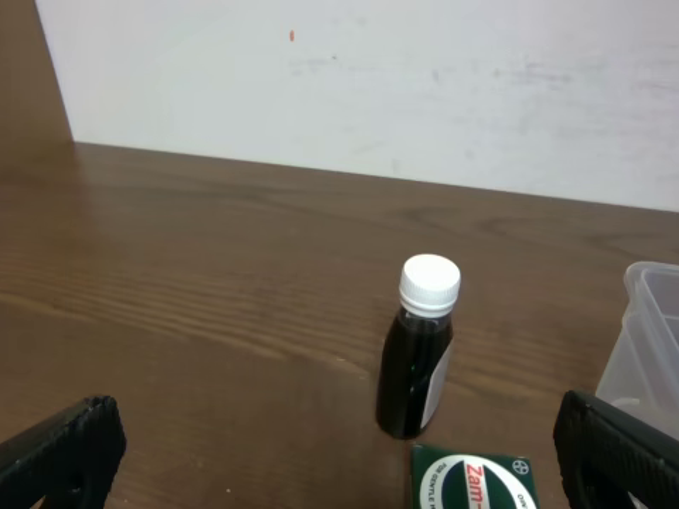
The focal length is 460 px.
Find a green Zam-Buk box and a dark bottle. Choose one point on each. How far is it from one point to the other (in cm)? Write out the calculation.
Green Zam-Buk box: pixel (461, 481), depth ≈ 22.8 cm
Dark bottle: pixel (418, 341), depth ≈ 24.3 cm
Gap across the image ≈ 7.0 cm
Depth gap = 24.3 - 22.8 = 1.5 cm
Distance = √(gap across the image² + depth gap²) = √(7.0² + 1.5²) = 7.2 cm
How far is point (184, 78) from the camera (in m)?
0.615
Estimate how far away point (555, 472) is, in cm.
8.3
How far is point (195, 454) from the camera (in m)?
0.268
